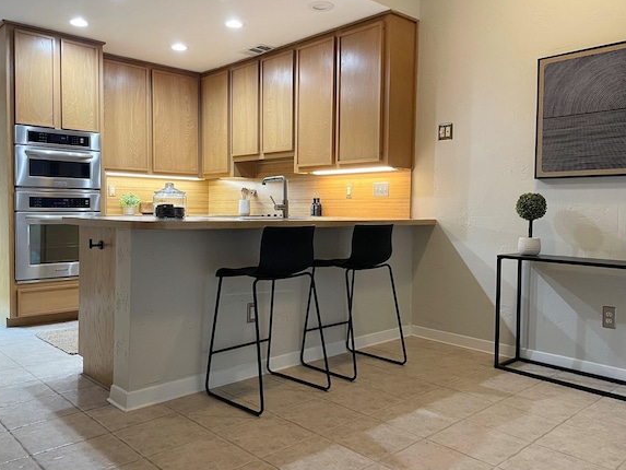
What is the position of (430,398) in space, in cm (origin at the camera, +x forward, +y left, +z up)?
(279, -63, -88)

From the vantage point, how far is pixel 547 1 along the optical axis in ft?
11.0

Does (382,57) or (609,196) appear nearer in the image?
(609,196)

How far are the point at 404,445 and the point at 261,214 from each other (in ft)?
12.2

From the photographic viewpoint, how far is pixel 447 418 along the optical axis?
8.29 feet

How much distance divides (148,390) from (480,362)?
2151mm

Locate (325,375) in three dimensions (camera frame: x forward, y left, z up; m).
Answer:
(3.14, -0.07, -0.85)

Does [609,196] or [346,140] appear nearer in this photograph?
[609,196]

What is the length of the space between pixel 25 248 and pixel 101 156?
1016 mm

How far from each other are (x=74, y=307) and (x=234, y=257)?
237 centimetres

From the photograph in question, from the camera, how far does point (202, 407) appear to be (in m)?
2.59

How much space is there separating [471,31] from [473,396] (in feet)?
8.36

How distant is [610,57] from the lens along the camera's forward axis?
3.04 metres

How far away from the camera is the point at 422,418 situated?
2519 mm

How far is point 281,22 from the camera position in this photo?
407 cm

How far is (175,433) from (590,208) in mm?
2684

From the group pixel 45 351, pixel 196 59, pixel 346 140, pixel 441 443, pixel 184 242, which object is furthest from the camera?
pixel 196 59

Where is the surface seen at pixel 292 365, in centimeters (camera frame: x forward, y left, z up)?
(329, 13, -83)

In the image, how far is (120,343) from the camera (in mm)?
2603

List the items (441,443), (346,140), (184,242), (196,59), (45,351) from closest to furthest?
(441,443) → (184,242) → (45,351) → (346,140) → (196,59)

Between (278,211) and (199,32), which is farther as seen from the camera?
(278,211)

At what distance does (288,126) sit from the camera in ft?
15.3

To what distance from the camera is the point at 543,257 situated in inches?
126
